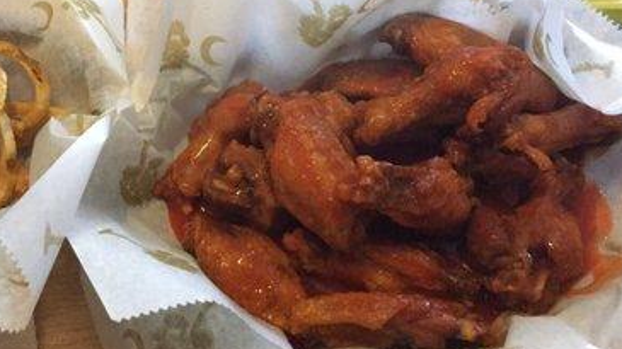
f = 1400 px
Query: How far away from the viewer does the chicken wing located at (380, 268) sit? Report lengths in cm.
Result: 57.4 centimeters
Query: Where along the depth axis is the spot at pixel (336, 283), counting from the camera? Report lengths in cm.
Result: 58.1 centimeters
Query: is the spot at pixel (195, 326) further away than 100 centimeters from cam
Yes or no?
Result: no
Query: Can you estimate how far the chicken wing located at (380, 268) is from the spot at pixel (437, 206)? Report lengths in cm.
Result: 3.6 centimeters
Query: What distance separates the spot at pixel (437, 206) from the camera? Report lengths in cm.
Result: 55.9 centimeters
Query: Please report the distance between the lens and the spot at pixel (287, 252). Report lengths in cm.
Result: 58.6 centimeters
